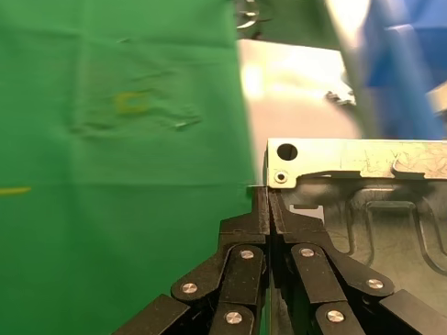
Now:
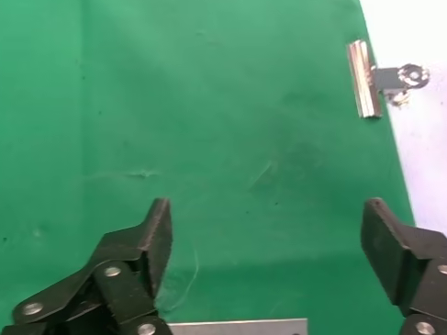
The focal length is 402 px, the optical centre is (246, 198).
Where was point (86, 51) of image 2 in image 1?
[72, 243]
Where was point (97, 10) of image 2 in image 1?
[82, 211]
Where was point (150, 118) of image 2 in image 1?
[112, 293]
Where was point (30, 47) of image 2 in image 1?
[34, 239]
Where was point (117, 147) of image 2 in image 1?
[89, 315]
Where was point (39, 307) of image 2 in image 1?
on the gripper
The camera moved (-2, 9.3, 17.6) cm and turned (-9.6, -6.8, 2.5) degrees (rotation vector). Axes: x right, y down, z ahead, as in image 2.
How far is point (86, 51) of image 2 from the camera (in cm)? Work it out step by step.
Same point in image 1: (72, 243)
Lens distortion: small
Corrected for the turn = (72, 243) rotated by (9.6, 6.8, -2.5) degrees = (128, 181)
Parallax in y = 181 - 51 = 130 px
Pixels from centre = 181 - 198 = -17 px
Depth = (focal length * move down - pixels from centre * move ahead) / parallax = (402 * 9.3 - (-17) * 17.6) / 130 = (3738.6 - (-299.2)) / 130 = 4037.8 / 130 = 31.1 cm
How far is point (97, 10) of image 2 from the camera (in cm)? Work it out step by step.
Same point in image 1: (82, 211)
Lens distortion: small
Corrected for the turn = (82, 211) rotated by (9.6, 6.8, -2.5) degrees = (134, 150)
Parallax in y = 150 - 10 = 140 px
Pixels from centre = 150 - 198 = -48 px
Depth = (focal length * move down - pixels from centre * move ahead) / parallax = (402 * 9.3 - (-48) * 17.6) / 140 = (3738.6 - (-844.8)) / 140 = 4583.4 / 140 = 32.7 cm
